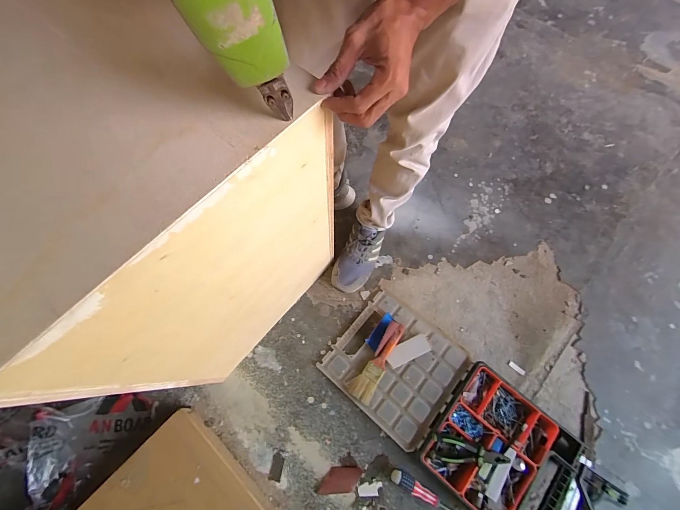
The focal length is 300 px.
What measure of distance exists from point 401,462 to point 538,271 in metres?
0.641

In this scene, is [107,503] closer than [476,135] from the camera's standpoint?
Yes

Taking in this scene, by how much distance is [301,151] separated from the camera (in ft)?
1.288

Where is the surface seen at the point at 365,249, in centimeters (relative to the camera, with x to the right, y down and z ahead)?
(6.9, -1.6, 82.9)

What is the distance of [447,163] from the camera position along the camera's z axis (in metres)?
1.040

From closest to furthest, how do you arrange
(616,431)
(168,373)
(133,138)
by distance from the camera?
(133,138) < (168,373) < (616,431)

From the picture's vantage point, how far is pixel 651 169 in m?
1.015

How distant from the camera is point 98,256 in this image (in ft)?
0.910

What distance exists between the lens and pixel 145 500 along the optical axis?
24.15 inches

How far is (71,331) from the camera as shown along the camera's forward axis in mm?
281

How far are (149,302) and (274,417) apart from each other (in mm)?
536

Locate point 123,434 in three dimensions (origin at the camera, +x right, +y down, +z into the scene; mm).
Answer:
(-520, 431, 724)

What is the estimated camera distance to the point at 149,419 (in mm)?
730

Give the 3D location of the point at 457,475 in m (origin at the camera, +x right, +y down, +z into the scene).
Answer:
(0.259, 0.486, 0.665)

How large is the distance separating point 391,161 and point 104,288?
1.781ft

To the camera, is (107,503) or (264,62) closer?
(264,62)

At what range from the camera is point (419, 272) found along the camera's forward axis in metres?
0.892

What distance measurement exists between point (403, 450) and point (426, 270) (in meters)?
0.464

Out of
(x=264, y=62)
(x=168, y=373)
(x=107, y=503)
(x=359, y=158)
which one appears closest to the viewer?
(x=264, y=62)

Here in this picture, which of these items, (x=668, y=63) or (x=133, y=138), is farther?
(x=668, y=63)

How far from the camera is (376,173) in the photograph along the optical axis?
69.2cm

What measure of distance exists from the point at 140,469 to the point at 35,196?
2.054ft

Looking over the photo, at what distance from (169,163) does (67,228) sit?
113 mm
